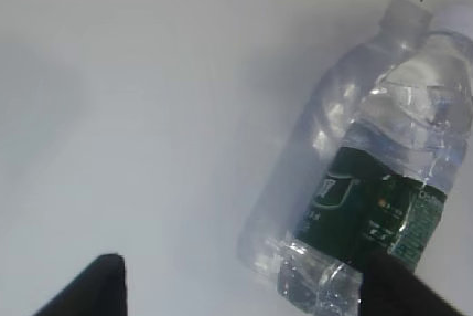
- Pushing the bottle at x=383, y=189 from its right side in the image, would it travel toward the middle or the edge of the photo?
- The middle.
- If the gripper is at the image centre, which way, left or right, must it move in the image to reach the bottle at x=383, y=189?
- Right.
